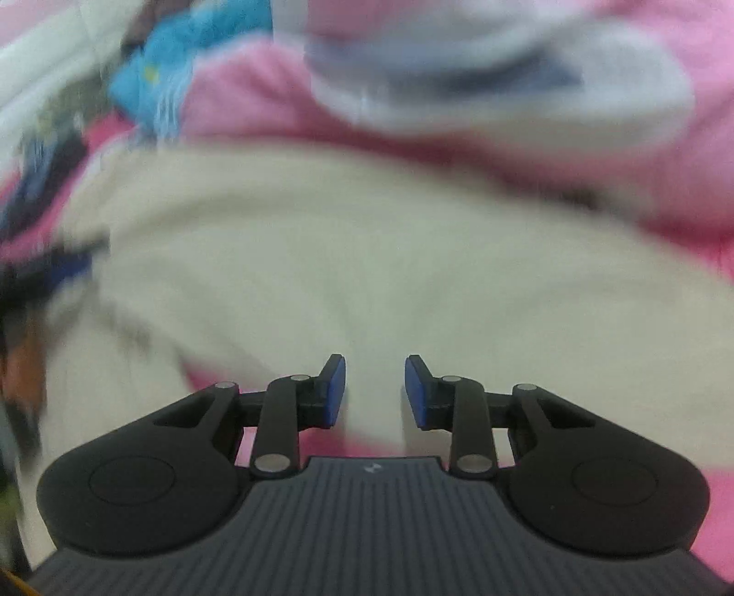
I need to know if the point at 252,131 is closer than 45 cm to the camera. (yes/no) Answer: yes
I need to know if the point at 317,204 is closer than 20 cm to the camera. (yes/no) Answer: no
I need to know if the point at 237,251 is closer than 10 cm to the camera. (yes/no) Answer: no
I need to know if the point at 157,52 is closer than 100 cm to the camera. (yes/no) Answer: yes
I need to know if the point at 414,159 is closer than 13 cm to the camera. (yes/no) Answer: no
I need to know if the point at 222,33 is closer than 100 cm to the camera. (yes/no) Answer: yes
